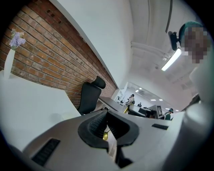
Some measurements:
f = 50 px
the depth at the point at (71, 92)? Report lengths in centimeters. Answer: Approximately 71.7 centimeters.
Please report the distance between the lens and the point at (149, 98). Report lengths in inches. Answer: Roughly 165.8 inches from the viewpoint.
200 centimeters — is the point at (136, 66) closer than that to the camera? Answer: No
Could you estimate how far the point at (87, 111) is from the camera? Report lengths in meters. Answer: That's 0.884 meters.
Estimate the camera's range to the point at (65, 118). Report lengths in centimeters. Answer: About 26.3 centimeters.
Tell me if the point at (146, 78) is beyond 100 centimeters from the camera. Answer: Yes
